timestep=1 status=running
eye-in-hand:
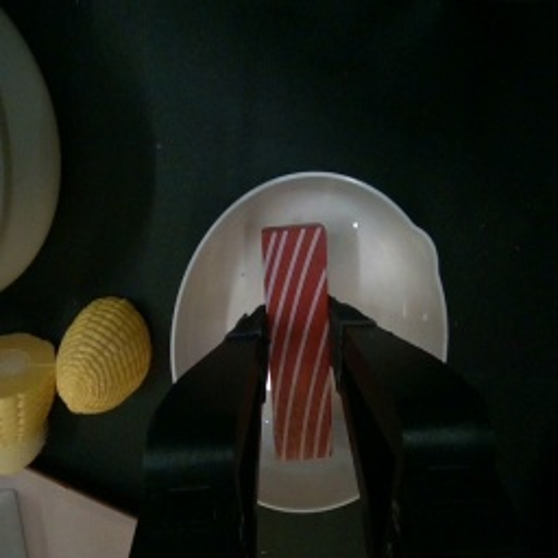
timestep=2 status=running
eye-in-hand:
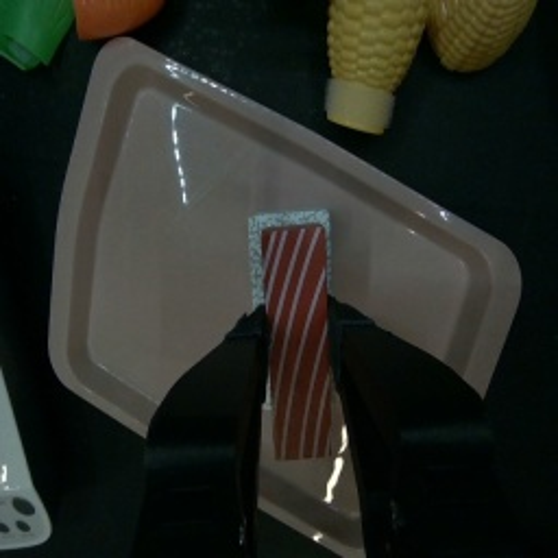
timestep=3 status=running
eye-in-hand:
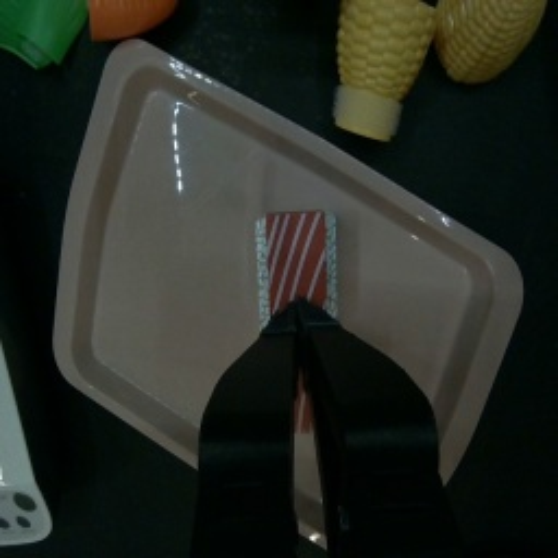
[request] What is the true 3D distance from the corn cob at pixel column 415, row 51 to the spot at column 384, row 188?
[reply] 0.04 metres.
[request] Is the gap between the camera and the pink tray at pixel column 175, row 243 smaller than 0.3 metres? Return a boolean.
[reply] True
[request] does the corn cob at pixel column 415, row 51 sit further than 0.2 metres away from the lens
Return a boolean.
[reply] False
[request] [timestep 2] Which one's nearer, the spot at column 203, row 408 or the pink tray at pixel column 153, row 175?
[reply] The spot at column 203, row 408.
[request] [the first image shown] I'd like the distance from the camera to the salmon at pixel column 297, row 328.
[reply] 0.13 metres.
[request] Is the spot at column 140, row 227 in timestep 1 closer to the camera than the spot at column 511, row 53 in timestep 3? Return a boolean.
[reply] False
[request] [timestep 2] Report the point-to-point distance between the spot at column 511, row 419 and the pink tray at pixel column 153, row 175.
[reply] 0.20 metres.
